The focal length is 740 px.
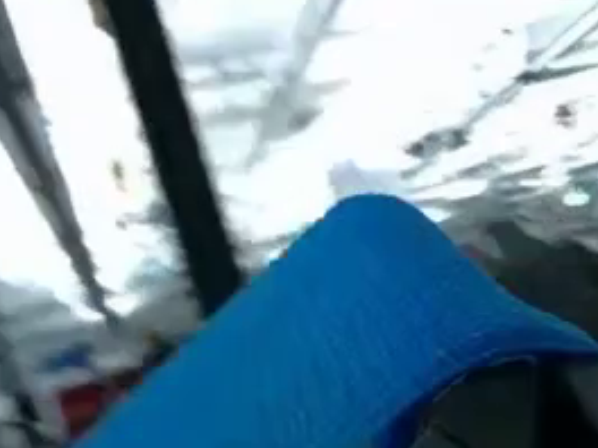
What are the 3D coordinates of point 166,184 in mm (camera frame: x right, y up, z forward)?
(-94, 29, 581)

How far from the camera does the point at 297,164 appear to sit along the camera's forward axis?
16.399 feet

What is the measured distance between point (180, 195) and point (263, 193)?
4497 mm

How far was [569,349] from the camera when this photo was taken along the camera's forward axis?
0.089 metres

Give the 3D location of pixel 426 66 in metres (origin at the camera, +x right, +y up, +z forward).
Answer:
(0.795, 0.980, 4.536)

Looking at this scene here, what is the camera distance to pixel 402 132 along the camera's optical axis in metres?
4.932

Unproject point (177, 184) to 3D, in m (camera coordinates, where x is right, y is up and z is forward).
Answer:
(-0.086, 0.029, 0.581)

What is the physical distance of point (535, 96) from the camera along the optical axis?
4.651 metres

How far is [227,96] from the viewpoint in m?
4.612

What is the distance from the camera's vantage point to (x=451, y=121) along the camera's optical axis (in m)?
4.836

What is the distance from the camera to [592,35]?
4377 millimetres

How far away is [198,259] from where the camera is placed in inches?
22.35

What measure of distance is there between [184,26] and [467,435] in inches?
169.97

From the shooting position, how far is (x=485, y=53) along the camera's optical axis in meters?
4.503
